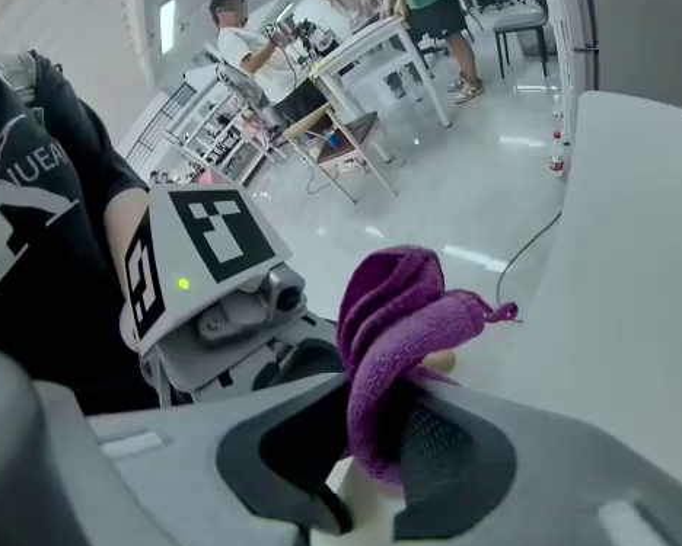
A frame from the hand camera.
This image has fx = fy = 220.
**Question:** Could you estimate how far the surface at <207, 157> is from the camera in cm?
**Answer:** 322.0

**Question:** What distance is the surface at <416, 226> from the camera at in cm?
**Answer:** 114.4

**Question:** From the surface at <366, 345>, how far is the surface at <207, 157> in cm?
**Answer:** 433.4

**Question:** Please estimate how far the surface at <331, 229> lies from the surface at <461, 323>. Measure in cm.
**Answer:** 156.0

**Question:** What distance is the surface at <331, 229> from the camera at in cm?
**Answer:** 159.2

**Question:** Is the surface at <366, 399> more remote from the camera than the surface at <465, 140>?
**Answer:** No

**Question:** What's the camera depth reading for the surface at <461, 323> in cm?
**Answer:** 7.4

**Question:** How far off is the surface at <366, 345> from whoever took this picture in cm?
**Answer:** 9.0

